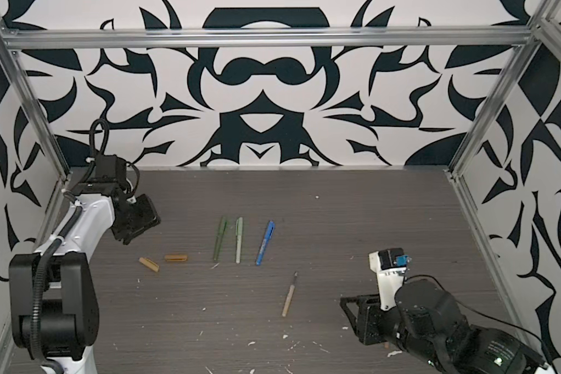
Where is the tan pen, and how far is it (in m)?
(291, 290), 0.978 m
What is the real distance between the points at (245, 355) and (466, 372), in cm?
48.8
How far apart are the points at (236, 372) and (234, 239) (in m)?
0.34
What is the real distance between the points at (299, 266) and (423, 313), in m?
0.52
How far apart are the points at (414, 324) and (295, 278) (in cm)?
47.4
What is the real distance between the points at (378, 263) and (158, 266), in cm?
56.5
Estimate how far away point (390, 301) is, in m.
0.64
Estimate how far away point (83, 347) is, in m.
0.56
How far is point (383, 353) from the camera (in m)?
0.89
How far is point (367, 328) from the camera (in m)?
0.63
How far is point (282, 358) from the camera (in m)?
0.88
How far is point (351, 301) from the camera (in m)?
0.69
